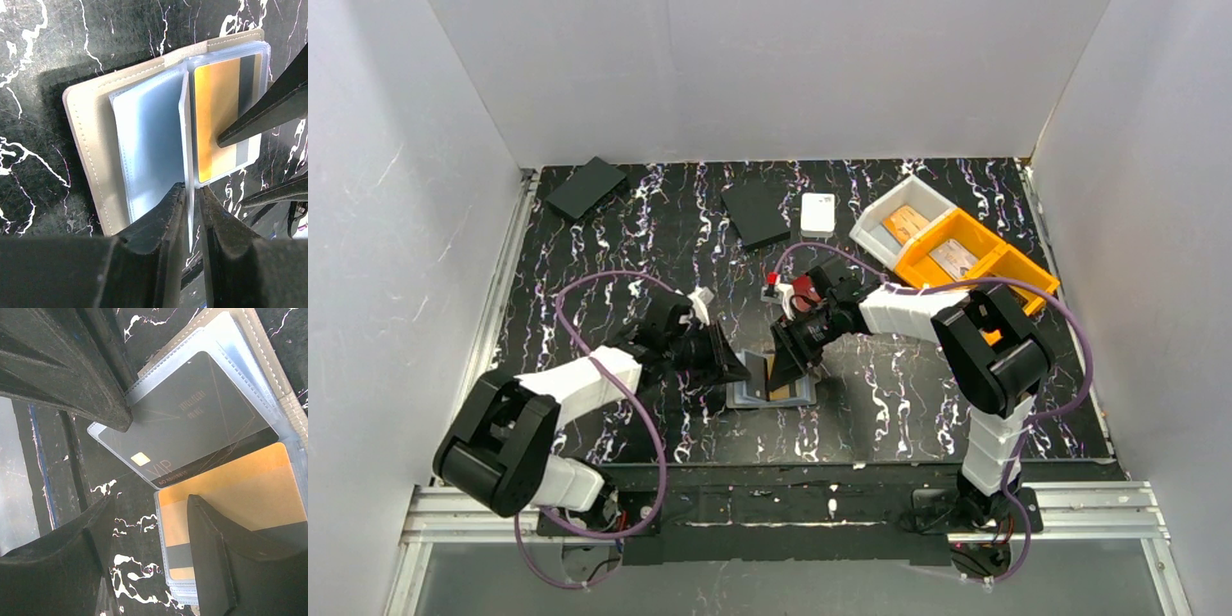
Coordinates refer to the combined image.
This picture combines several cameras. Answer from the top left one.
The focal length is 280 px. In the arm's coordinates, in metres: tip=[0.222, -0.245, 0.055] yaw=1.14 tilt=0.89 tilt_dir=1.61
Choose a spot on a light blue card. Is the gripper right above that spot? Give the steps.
Light blue card: at (150, 141)
Spot straight below the gripper: (157, 171)
Gap right in the image ≈ -0.004 m
Gap up in the image ≈ 0.020 m
Image right, in the arm's axes = (cos(yaw), sin(yaw)) = (cos(1.14), sin(1.14)) = (0.418, 0.909)
Image up, in the arm's axes = (-sin(yaw), cos(yaw)) = (-0.909, 0.418)
Move = gap right · image right + gap up · image up = -0.004 · (0.418, 0.909) + 0.020 · (-0.909, 0.418) = (-0.020, 0.005) m
Target = tip + move = (0.222, -0.245) + (-0.020, 0.005) = (0.202, -0.240) m
Distance to move = √((-0.020)² + 0.005²) = 0.021 m
Lined up (within 0.02 m)? 0.021 ≥ 0.02, so no
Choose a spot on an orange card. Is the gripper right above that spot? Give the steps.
Orange card: at (217, 102)
Spot straight below the gripper: (157, 171)
Gap right in the image ≈ 0.049 m
Gap up in the image ≈ 0.030 m
Image right, in the arm's axes = (cos(yaw), sin(yaw)) = (cos(1.14), sin(1.14)) = (0.418, 0.909)
Image up, in the arm's axes = (-sin(yaw), cos(yaw)) = (-0.909, 0.418)
Move = gap right · image right + gap up · image up = 0.049 · (0.418, 0.909) + 0.030 · (-0.909, 0.418) = (-0.007, 0.057) m
Target = tip + move = (0.222, -0.245) + (-0.007, 0.057) = (0.215, -0.188) m
Distance to move = √((-0.007)² + 0.057²) = 0.057 m
Lined up (within 0.02 m)? 0.057 ≥ 0.02, so no
